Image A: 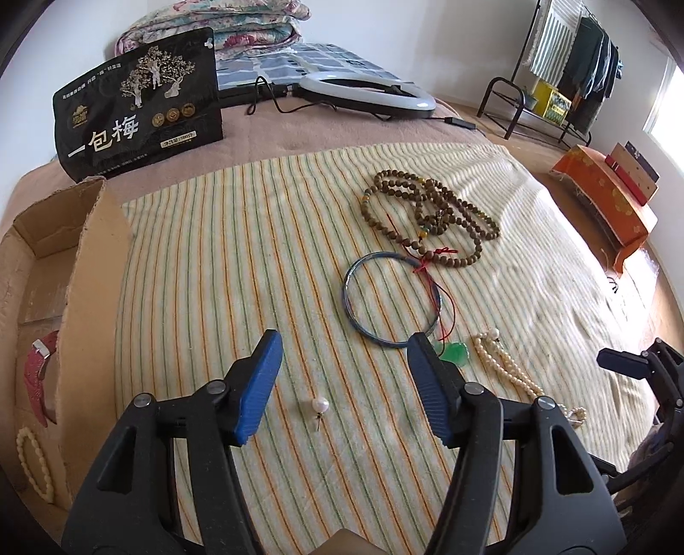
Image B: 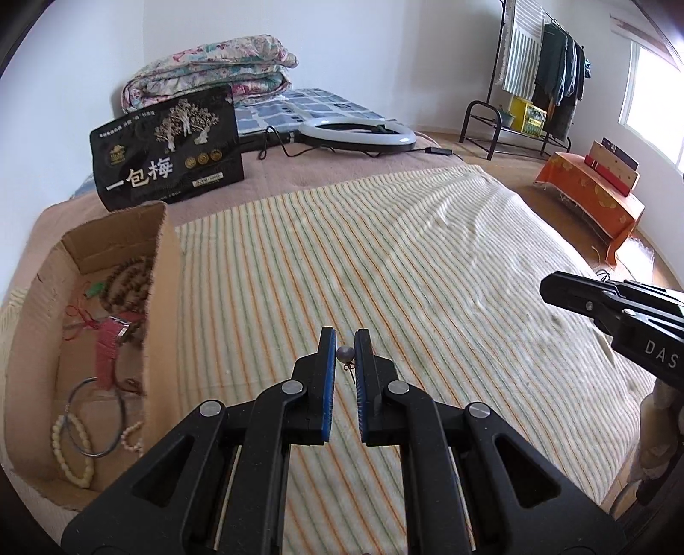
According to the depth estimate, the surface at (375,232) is 28.4 centimetres from the camera.
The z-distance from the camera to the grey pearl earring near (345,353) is 13.8 centimetres.
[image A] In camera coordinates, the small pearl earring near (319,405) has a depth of 12.5 centimetres.
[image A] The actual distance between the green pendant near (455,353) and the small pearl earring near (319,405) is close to 9.2 centimetres.
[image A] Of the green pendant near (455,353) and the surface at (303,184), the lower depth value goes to the green pendant near (455,353).
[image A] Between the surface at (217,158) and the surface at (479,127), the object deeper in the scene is the surface at (479,127).
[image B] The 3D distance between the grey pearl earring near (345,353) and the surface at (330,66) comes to 171.0 centimetres.
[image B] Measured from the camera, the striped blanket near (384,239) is 27.6 centimetres away.
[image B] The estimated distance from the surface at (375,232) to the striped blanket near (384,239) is 1.5 centimetres.
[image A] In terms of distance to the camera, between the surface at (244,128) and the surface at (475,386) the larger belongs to the surface at (244,128).
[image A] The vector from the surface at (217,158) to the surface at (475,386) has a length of 30.1 centimetres.
